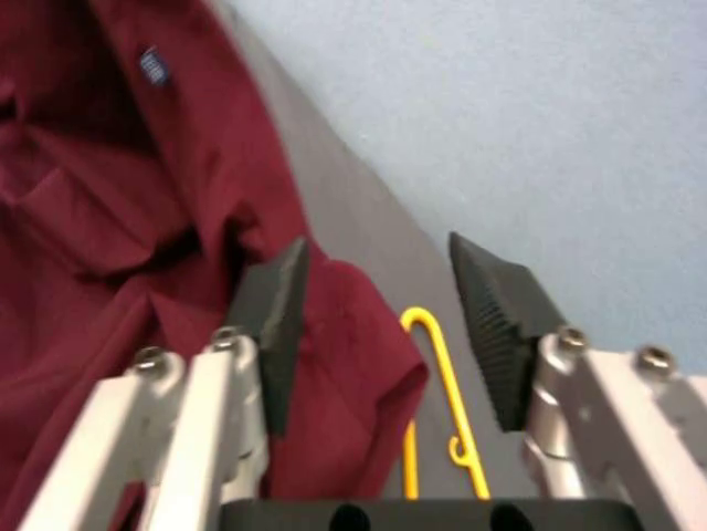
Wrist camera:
**Question:** Point 534,256 is how far from the camera?
**Answer:** Looks like 41.7 cm.

**Question:** how far away is point 590,231 from the camera in this shot
**Answer:** Roughly 37.4 cm.

**Question:** Please compute the straight-line distance between point 534,256 and point 420,332.
**Answer:** Best guess: 15.8 cm.

